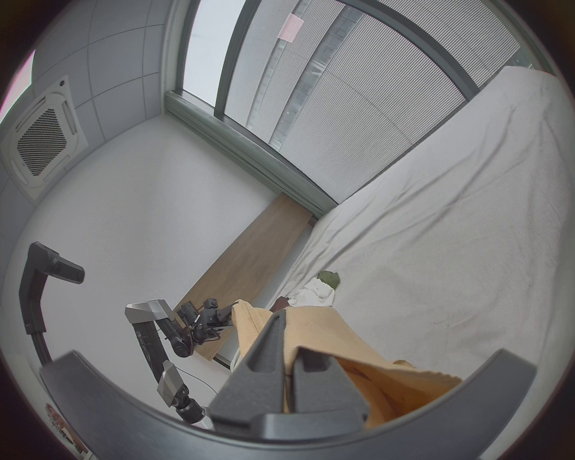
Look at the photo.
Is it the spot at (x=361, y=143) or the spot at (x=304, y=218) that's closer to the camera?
spot at (x=361, y=143)
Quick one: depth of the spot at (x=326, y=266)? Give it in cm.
72.9
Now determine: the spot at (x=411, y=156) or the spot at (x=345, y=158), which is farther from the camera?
spot at (x=345, y=158)
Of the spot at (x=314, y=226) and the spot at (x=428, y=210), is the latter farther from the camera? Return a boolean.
False
